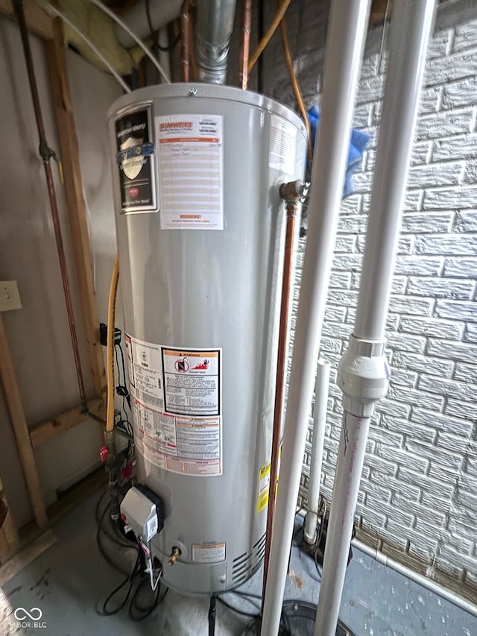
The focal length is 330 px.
> what is distance between the pipe fitting seen at (x=363, y=376) and the white pvc pipe seen at (x=317, y=449)
No need to be exact.
25 inches.
> How far into the scene is the white cylindrical water heater tank, counting from the camera? No need to be exact.
32 inches.
> Depth order question: does the copper pipe seen at (x=291, y=217) come after the pipe fitting seen at (x=363, y=376) going away from the camera? Reply YES or NO.
YES.
> I want to know how far the white cylindrical water heater tank seen at (x=203, y=311) is from the copper pipe seen at (x=291, y=217). No need to be exact.
12 inches.
> depth from camera for pixel (x=229, y=197)
No need to be exact.
30 inches.
